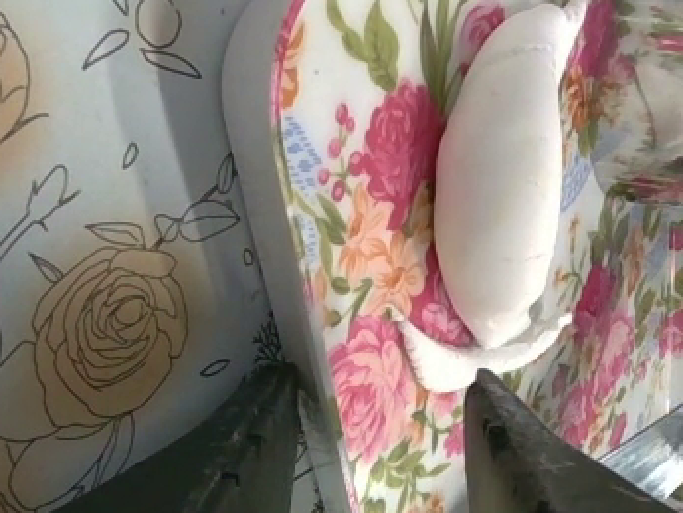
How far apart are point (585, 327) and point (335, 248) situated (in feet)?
0.41

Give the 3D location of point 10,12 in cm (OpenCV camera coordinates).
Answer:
(-3.8, -2.8, 10.1)

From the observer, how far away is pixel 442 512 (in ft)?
0.68

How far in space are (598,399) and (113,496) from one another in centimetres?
21.6

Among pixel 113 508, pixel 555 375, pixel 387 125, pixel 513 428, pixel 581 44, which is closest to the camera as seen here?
pixel 113 508

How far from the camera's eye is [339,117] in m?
0.15

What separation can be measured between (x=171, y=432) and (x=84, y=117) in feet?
0.17

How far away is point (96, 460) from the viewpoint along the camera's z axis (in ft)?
0.41

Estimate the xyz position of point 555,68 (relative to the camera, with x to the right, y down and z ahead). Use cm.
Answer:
(4.4, -3.9, 17.4)

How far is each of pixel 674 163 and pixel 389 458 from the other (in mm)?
108

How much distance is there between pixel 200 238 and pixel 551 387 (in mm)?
144

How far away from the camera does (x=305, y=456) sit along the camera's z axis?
0.520ft

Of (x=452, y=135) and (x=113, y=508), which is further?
(x=452, y=135)

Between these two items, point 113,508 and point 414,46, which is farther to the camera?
point 414,46

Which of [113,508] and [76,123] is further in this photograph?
[76,123]

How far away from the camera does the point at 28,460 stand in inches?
4.52

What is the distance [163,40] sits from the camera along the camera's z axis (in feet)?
0.39

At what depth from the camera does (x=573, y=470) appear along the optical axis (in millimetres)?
94

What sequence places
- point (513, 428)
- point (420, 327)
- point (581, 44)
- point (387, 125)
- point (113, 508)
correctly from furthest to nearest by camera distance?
point (581, 44) > point (420, 327) > point (387, 125) > point (513, 428) > point (113, 508)

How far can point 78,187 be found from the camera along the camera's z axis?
0.11 m

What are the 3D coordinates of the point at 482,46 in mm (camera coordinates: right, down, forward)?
(29, -43, 176)

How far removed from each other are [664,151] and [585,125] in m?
0.02

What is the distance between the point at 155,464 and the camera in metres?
0.10
